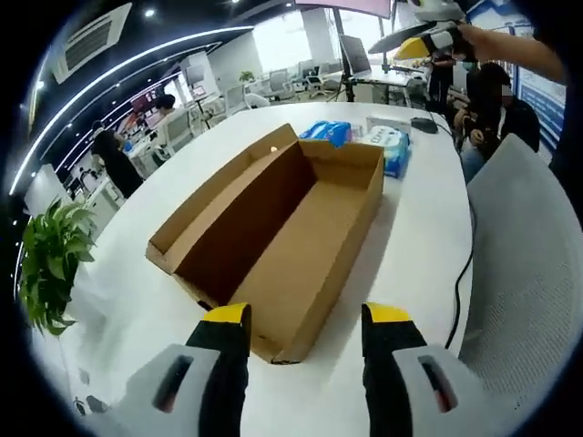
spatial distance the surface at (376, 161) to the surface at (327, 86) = 438.5 cm
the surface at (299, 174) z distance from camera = 33.0 cm
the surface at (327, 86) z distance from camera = 349.8 cm
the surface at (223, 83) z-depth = 456.4 cm
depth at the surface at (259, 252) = 27.9 cm
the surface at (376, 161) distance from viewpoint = 26.8 cm
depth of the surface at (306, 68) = 335.9 cm
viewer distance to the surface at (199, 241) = 20.2 cm
